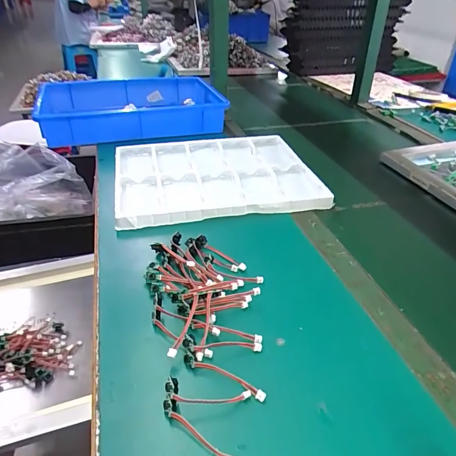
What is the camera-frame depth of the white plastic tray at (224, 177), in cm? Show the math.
Edge pixels: (114, 213), (333, 194)
Physical size parallel to the image plane: about 42.3 cm
Size in pixels = sqrt((333 - 114)^2 + (213 - 194)^2) = 220 px
Focal length: about 370 px
Depth = focal length * physical size / size in pixels = 370 * 42.3 / 220 = 71.1 cm
